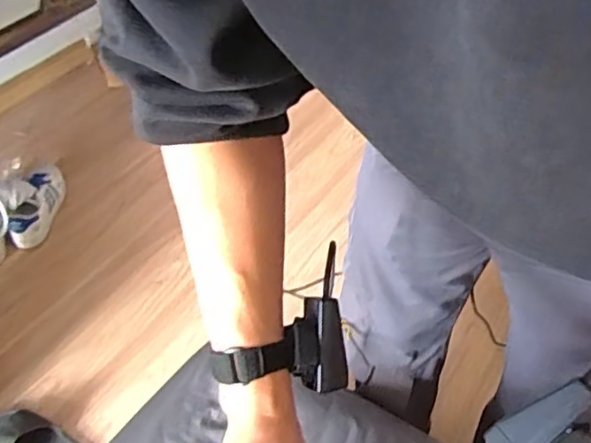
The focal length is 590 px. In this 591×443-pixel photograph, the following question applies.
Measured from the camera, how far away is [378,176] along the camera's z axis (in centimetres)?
63.3

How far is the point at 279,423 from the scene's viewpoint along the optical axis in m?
0.407

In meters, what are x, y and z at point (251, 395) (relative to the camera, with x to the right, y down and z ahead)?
(-0.027, 0.120, 0.411)

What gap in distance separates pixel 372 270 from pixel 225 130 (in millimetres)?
390

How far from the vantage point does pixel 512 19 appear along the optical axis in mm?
201

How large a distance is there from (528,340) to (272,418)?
18.86 inches

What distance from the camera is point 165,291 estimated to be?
152.0 cm

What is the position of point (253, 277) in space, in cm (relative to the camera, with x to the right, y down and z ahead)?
(-2.6, 4.0, 42.4)

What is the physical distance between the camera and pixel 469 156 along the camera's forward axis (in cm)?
31.6

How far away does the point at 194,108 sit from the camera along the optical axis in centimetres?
39.1

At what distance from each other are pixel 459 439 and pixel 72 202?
1194 mm

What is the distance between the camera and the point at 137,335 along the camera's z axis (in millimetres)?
1469

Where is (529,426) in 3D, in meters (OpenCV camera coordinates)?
(0.141, 0.123, 0.336)

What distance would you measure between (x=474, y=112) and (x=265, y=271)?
20.7 centimetres

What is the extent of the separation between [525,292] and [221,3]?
517mm

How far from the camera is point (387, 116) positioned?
0.361 metres

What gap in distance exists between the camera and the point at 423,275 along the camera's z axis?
2.313 ft
